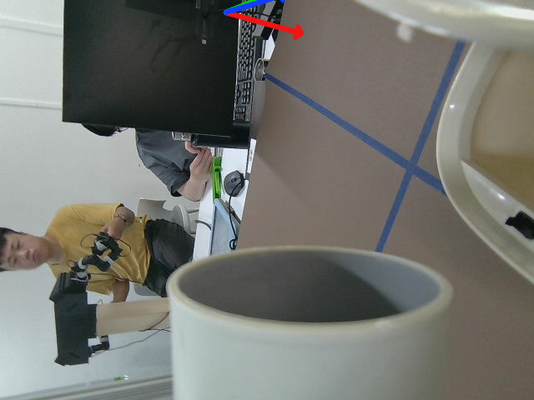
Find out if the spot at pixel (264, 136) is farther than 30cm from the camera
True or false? true
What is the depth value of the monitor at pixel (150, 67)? ~71.9cm
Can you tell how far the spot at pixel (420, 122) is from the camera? ~38.5cm
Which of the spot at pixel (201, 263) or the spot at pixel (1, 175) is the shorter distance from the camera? the spot at pixel (201, 263)
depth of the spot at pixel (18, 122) ~232.5cm
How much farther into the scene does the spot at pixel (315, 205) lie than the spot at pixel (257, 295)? ~42.2cm
